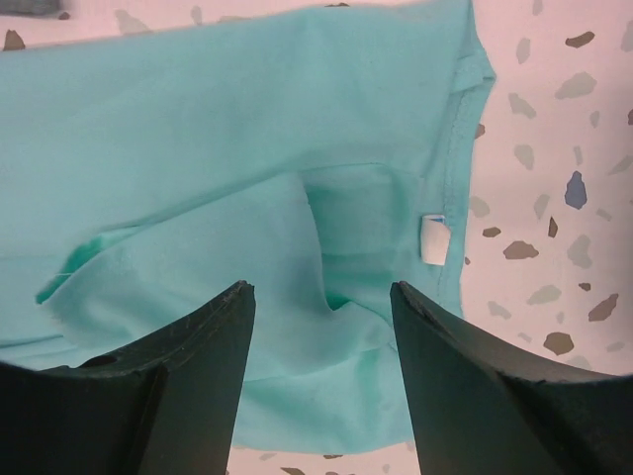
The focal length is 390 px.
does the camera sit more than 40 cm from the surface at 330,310 no
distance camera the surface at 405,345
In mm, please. I'd estimate 127 mm.
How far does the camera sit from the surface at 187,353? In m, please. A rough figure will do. It's roughly 0.08 m from the lens.
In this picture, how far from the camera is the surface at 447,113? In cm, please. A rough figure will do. Around 20 cm.
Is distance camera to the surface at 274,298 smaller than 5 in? no
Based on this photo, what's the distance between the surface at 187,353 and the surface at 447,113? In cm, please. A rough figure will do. About 18 cm, straight-line.
